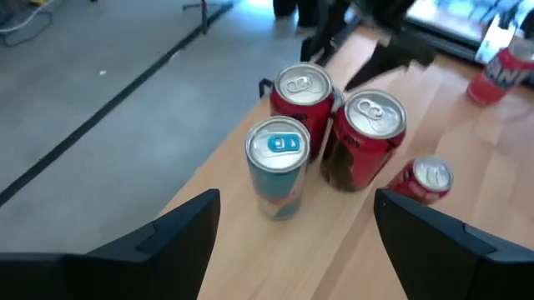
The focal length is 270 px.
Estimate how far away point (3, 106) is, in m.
1.67
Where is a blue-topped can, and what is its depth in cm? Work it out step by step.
Position in the image: (279, 167)
Opposite edges: (249, 168), (305, 168)
Size in pixels = 305 - 249 = 56 px
Physical size ≈ 4.4 cm
Depth = focal length * physical size / size in pixels = 270 * 4.4 / 56 = 21.2 cm
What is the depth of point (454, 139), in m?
0.53
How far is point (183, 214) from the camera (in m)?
0.08
